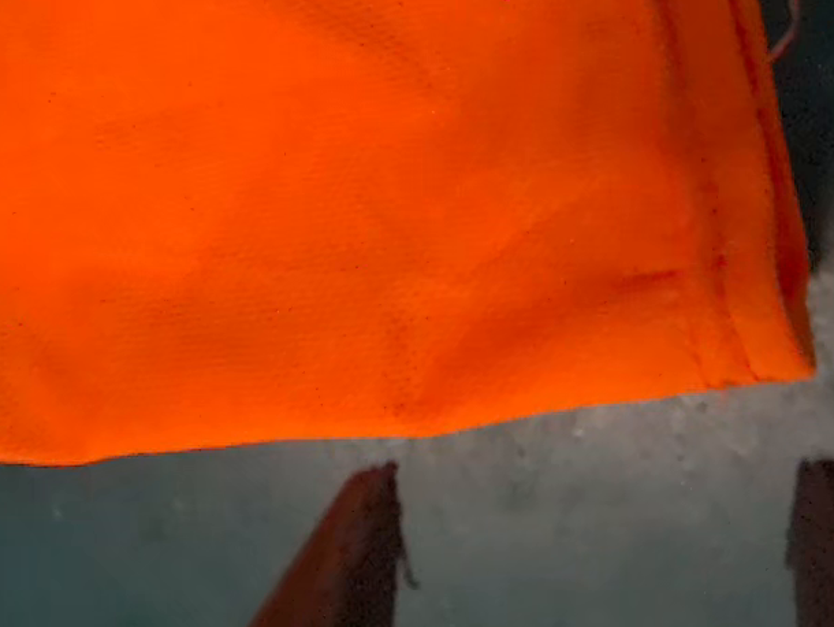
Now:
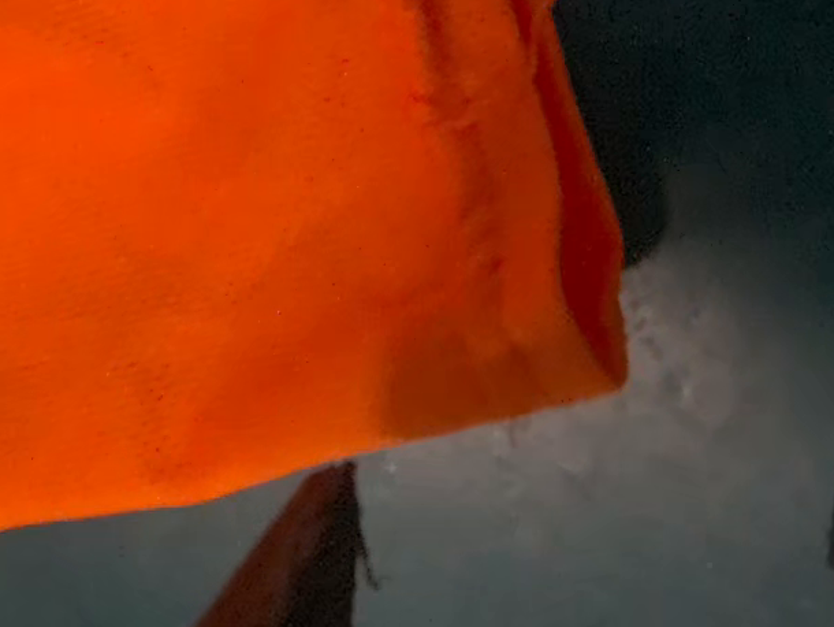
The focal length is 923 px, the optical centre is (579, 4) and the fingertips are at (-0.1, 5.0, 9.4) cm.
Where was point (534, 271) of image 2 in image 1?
[748, 268]
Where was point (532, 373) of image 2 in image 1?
[741, 353]
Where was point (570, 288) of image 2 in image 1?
[780, 284]
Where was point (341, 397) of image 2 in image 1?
[566, 359]
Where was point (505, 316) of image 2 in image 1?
[719, 303]
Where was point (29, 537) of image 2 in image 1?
[281, 451]
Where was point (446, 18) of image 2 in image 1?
[687, 54]
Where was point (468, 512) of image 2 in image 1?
[642, 479]
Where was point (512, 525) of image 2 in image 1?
[681, 494]
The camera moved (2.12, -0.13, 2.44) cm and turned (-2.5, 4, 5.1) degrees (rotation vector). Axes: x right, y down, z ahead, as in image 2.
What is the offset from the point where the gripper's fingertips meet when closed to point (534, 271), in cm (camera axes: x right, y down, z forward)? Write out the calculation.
Same point in image 1: (748, 268)
Lens distortion: small
With the camera's turn undone = (748, 268) rotated by (2.5, -4, -5.1) degrees = (701, 210)
Disparity in x = 701 - 534 = 167 px
Pixels from centre = 701 - 579 = 122 px
Depth = (focal length × move right - pixels from centre × move ahead) / disparity = (923 × 2.12 - 122 × 2.44) / 167 = (1956.76 - 297.68) / 167 = 1659.08 / 167 = 9.9 cm
Right of the camera ≈ -0.5 cm
Down from the camera ≈ 2.7 cm
Offset = (right, down, depth) - fingertips = (-0.5, 2.7, 9.9) - (-0.1, 5.0, 9.4) = (-0.4, -2.3, 0.5) cm
Would closing now pinch that exact spot? no
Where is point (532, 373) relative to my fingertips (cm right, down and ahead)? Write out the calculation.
Same point in image 1: (741, 353)
Lens distortion: small
With the camera's turn undone = (741, 353) rotated by (2.5, -4, -5.1) degrees = (701, 292)
Disparity in x = 701 - 532 = 169 px
Pixels from centre = 701 - 579 = 122 px
Depth = (focal length × move right - pixels from centre × move ahead) / disparity = (923 × 2.12 - 122 × 2.44) / 169 = (1956.76 - 297.68) / 169 = 1659.08 / 169 = 9.8 cm
Right of the camera ≈ -0.5 cm
Down from the camera ≈ 3.7 cm
Offset = (right, down, depth) - fingertips = (-0.5, 3.7, 9.8) - (-0.1, 5.0, 9.4) = (-0.4, -1.3, 0.4) cm
Would closing now pinch that exact spot? maybe
